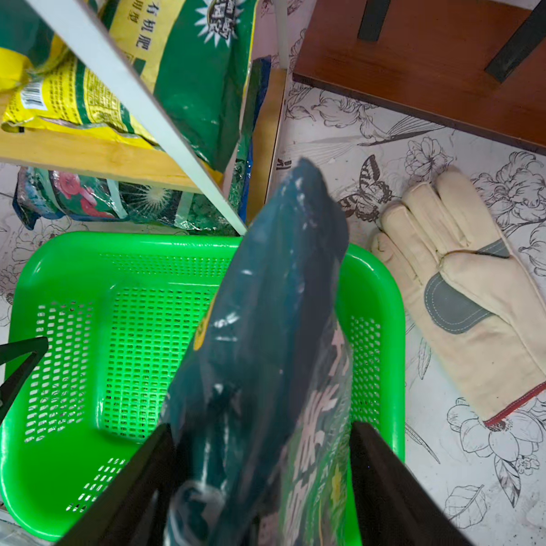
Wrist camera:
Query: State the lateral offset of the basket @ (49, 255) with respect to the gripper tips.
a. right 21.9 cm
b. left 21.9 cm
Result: b. left 21.9 cm
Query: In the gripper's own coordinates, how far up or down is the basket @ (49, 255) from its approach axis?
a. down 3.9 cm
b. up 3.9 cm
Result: a. down 3.9 cm
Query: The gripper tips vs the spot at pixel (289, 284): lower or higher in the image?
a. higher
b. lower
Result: b. lower
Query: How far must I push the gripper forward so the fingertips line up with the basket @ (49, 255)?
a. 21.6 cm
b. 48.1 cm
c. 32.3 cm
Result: a. 21.6 cm
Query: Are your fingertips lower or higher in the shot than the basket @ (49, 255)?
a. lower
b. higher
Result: a. lower
